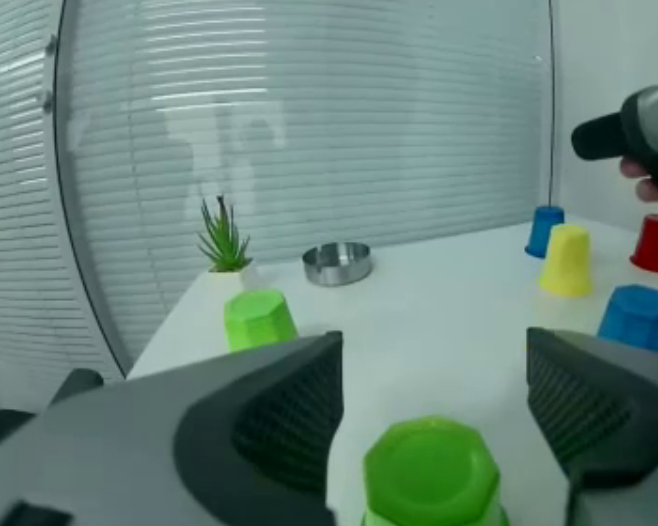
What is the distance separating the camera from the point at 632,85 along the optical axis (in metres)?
0.262

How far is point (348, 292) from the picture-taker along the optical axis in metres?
0.383

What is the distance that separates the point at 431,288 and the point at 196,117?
1.548ft

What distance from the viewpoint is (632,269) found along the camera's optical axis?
0.258m

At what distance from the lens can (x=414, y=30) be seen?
16.14 inches

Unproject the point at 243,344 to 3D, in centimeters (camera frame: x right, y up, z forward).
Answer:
(-6.3, -6.0, 22.2)

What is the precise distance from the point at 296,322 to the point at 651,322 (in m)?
0.324

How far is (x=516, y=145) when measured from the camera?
0.512 metres

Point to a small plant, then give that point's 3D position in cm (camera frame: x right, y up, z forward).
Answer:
(222,237), at (-13.4, 2.8, 37.4)

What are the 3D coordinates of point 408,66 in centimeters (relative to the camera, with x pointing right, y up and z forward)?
(13.0, 37.0, 44.0)

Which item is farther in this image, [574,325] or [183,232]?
[183,232]

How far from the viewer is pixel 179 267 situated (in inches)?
22.23

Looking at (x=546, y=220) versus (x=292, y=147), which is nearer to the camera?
(x=546, y=220)

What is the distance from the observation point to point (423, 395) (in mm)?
210

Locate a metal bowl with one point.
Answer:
[335, 262]

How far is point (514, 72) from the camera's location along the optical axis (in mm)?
441

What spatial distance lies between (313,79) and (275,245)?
308 mm

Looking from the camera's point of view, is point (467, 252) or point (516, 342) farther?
point (467, 252)

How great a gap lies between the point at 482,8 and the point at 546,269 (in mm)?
571
